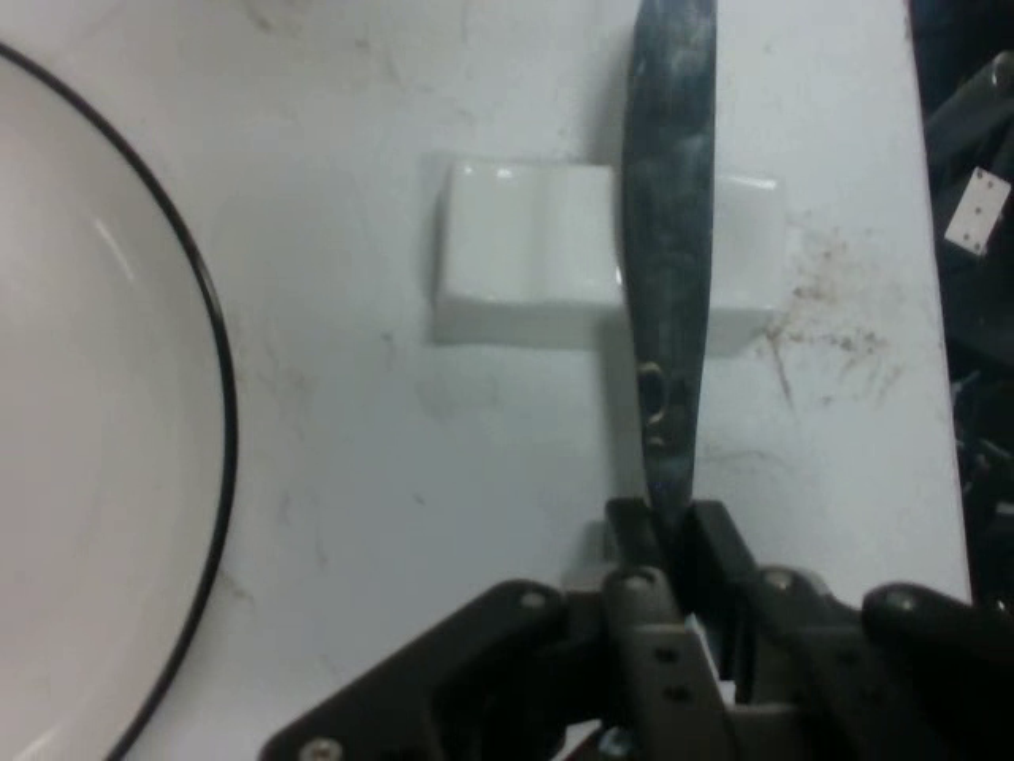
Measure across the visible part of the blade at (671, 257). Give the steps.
Physical size ≈ 1.6 cm
Edges: (625, 257), (710, 258)
Apparent size = √((710 − 625)² + (258 − 257)²) = 85 px
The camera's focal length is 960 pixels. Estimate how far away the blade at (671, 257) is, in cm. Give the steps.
Depth = focal length × physical size ÷ apparent size = 960 × 1.6 ÷ 85 = 18.1 cm
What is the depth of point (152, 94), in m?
0.212
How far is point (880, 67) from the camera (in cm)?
22.2
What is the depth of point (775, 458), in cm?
20.8
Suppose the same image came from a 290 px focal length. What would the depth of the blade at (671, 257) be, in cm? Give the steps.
Depth = focal length × physical size ÷ apparent size = 290 × 1.6 ÷ 85 = 5.5 cm
